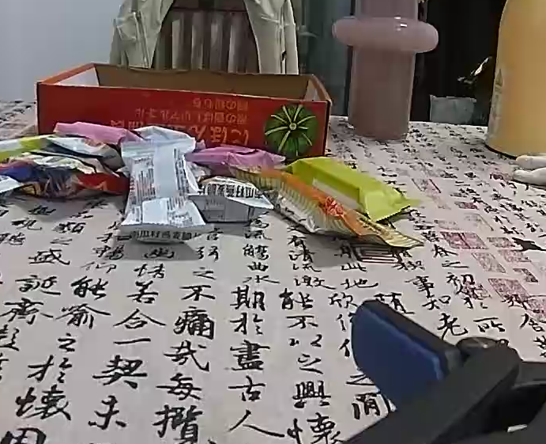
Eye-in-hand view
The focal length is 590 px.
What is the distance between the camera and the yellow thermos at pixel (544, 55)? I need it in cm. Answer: 68.5 centimetres
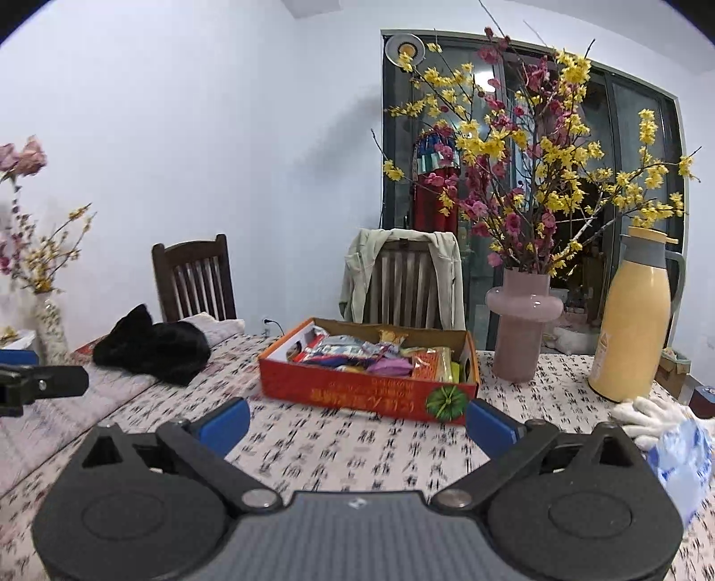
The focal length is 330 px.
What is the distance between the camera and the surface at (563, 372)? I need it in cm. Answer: 57.5 centimetres
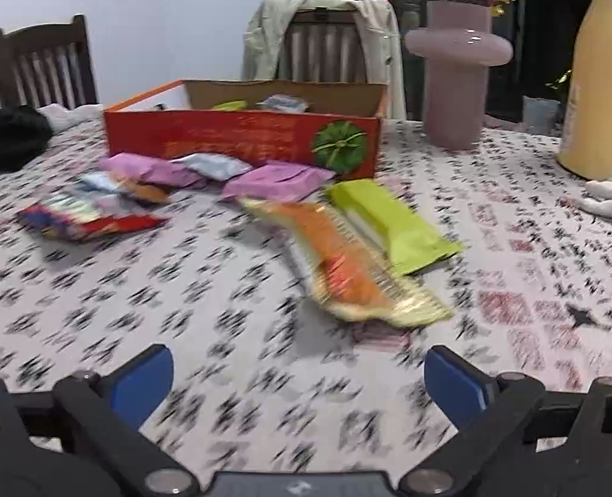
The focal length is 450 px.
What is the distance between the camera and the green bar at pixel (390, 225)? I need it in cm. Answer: 32.5 centimetres
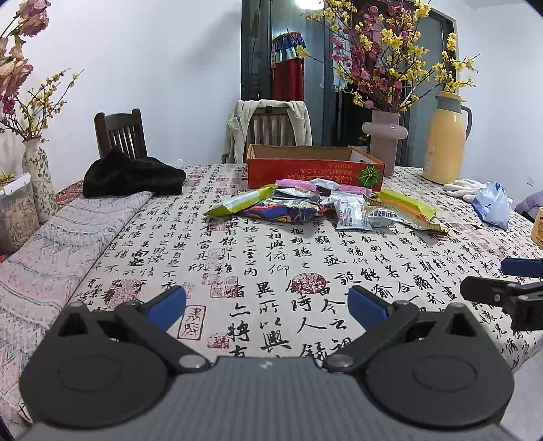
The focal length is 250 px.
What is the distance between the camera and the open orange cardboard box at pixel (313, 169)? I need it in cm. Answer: 54.2 centimetres
